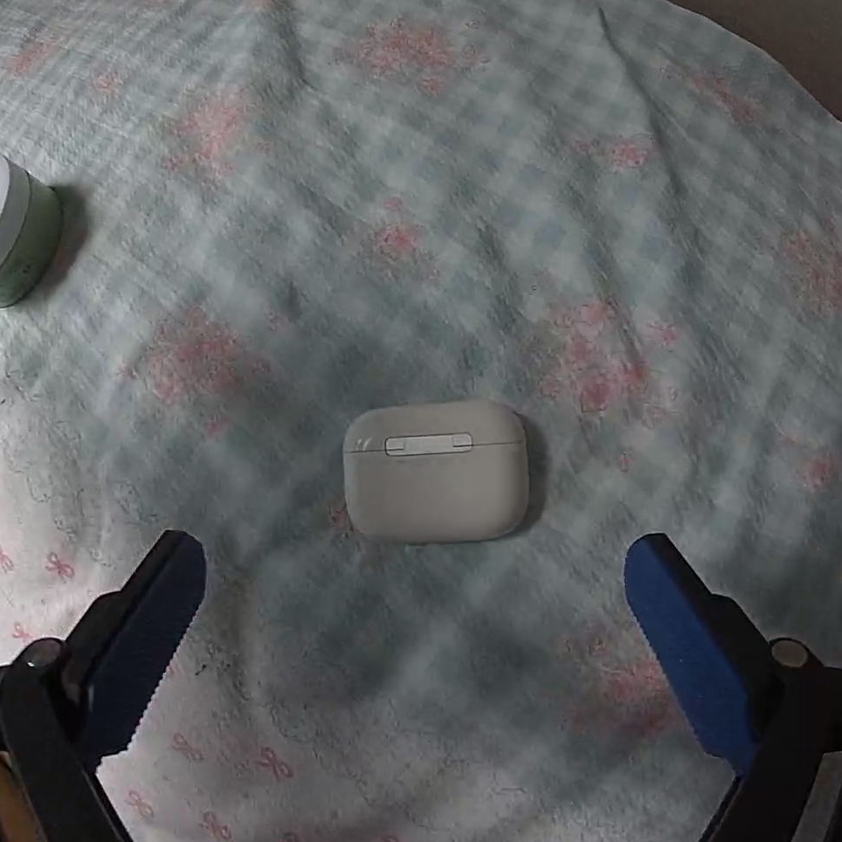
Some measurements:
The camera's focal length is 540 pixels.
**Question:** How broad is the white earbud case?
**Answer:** Edge to edge, the white earbud case spans 57 mm.

